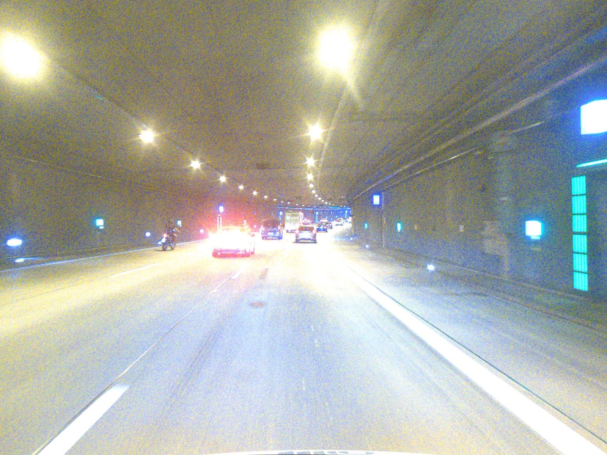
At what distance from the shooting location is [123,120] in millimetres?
21165

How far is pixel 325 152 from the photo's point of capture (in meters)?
31.1

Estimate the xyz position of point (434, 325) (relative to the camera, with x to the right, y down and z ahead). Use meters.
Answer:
(2.04, 1.46, 9.59)

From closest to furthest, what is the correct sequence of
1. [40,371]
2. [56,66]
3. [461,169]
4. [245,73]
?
[40,371] → [56,66] → [245,73] → [461,169]

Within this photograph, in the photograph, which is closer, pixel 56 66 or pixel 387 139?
pixel 56 66

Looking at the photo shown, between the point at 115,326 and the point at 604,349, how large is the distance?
6752 millimetres

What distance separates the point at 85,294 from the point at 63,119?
9767mm

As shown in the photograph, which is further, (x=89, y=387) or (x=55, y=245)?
(x=55, y=245)

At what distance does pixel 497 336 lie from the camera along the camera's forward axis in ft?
28.3

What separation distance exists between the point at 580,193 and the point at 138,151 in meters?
22.5

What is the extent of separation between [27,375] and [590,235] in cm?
1014

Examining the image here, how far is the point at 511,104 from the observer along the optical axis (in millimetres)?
14802

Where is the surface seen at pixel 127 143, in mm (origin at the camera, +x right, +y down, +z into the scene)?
(-7813, -3543, 27054)

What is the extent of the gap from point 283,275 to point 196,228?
140 feet

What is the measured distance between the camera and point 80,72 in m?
14.6

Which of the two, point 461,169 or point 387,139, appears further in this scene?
point 387,139

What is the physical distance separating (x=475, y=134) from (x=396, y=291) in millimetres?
5775

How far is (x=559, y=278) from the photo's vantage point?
1320cm

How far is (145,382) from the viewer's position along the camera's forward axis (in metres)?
5.85

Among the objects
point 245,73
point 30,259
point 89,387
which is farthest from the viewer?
point 30,259

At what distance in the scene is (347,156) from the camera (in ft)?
113

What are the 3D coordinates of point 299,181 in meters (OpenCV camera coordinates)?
(-0.37, -3.89, 54.14)

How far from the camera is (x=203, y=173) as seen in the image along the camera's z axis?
43200 millimetres
